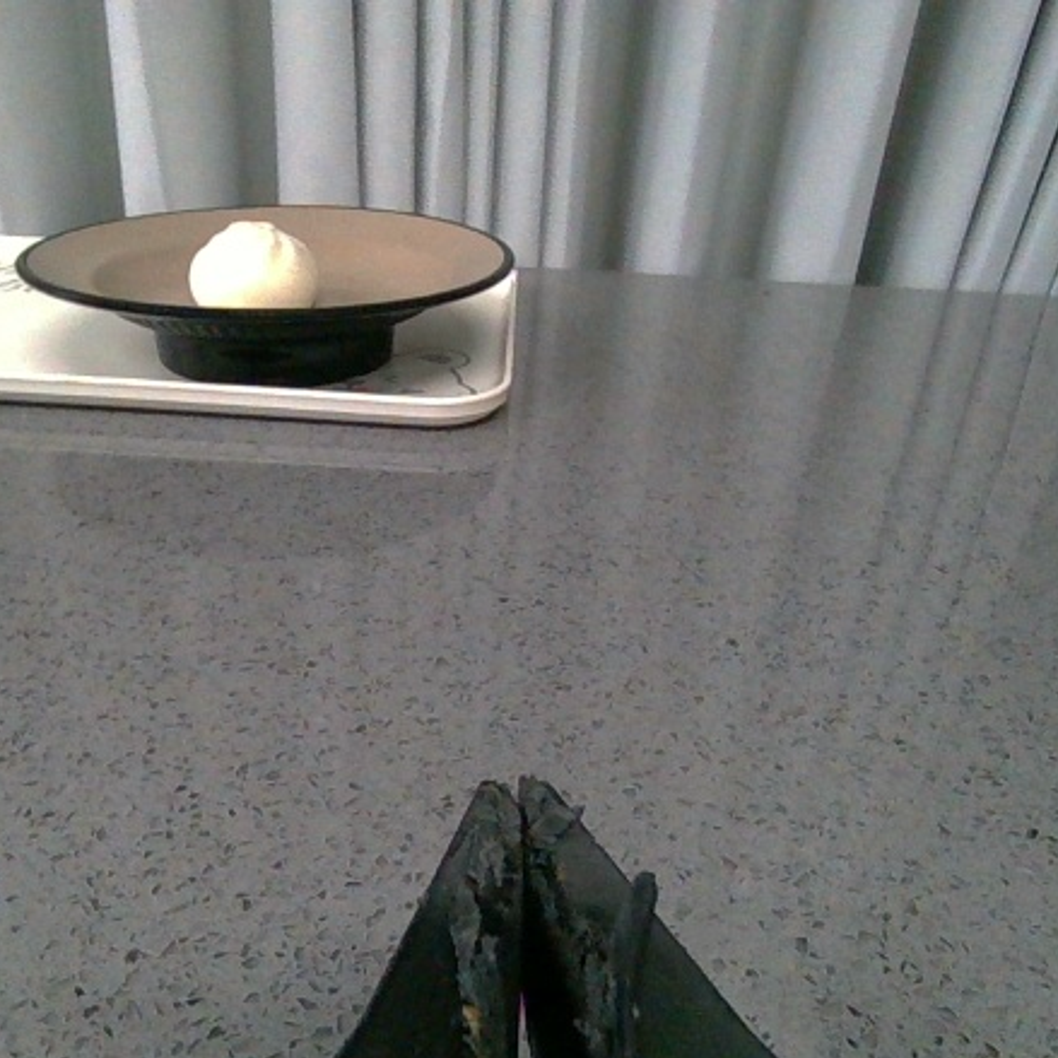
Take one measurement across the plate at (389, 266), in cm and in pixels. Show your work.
Physical span ≈ 16.6 cm
Edge pixels: (51, 295), (471, 295)
Span in the image = 471 - 51 = 420 px
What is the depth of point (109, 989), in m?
0.16
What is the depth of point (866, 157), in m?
0.60
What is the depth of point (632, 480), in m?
0.35
